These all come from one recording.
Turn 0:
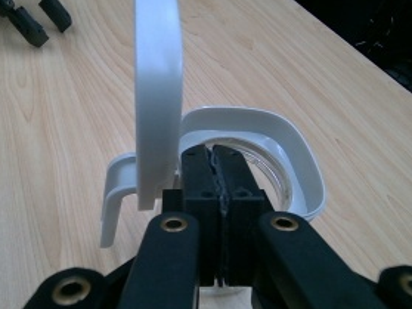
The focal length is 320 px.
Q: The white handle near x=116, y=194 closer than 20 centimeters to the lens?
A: Yes.
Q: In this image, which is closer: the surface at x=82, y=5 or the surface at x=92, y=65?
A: The surface at x=92, y=65.
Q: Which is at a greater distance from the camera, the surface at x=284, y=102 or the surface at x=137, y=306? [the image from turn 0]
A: The surface at x=284, y=102.
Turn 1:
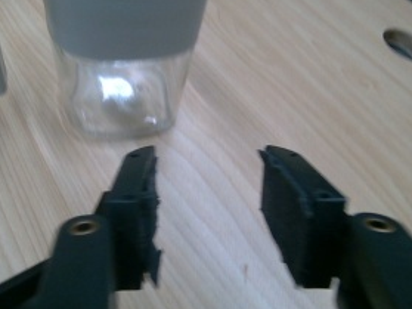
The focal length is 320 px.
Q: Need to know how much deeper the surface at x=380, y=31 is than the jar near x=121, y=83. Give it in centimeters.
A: Approx. 11.6 centimeters.
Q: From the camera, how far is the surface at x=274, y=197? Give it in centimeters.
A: Approx. 9.3 centimeters.
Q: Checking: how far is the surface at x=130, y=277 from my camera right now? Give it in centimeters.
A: Approx. 7.6 centimeters.
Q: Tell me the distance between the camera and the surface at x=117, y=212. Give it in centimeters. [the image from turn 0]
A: Approx. 16.4 centimeters.
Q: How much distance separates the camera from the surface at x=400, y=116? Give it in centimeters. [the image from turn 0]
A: Approx. 40.6 centimeters.
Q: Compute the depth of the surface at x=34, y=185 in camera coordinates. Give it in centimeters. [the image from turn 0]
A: Approx. 23.9 centimeters.
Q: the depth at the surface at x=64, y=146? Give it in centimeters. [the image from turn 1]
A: Approx. 18.9 centimeters.
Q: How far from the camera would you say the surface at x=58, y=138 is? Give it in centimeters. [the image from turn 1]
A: Approx. 19.1 centimeters.
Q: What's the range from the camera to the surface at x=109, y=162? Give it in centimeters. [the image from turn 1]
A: Approx. 19.2 centimeters.
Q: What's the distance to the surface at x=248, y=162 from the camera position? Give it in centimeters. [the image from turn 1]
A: Approx. 21.9 centimeters.
